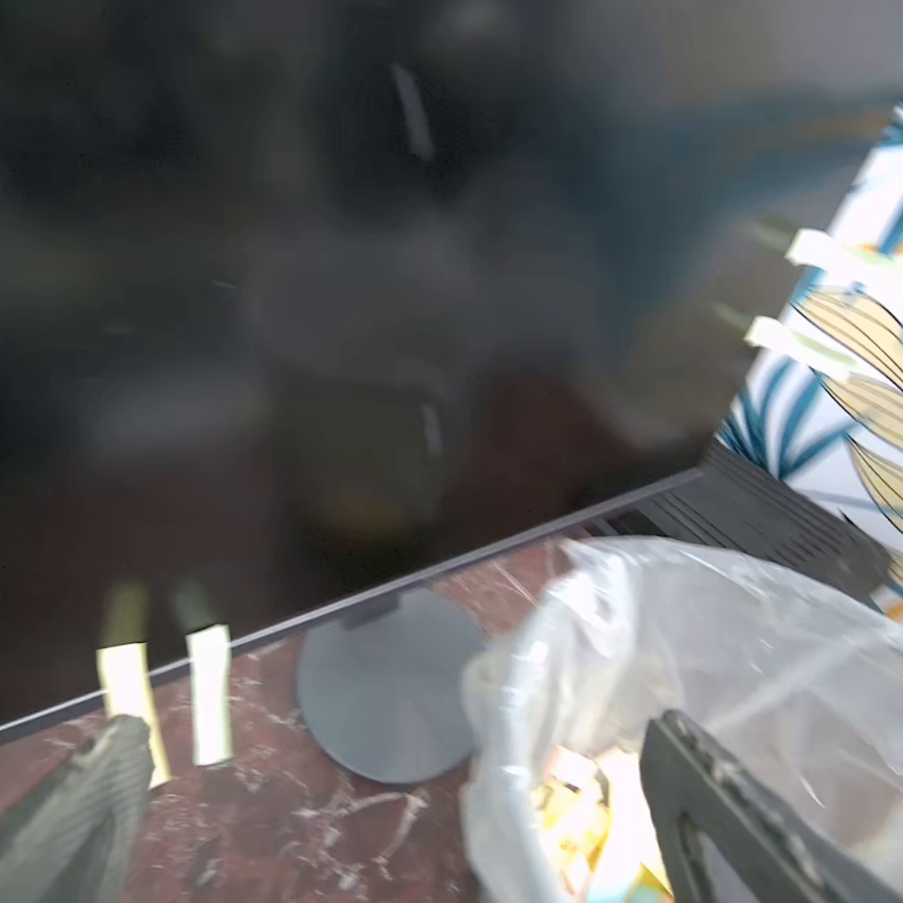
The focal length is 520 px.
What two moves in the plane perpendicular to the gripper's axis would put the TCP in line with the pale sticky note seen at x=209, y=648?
115 mm to the left, 164 mm down.
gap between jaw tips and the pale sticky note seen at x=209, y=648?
262 mm.
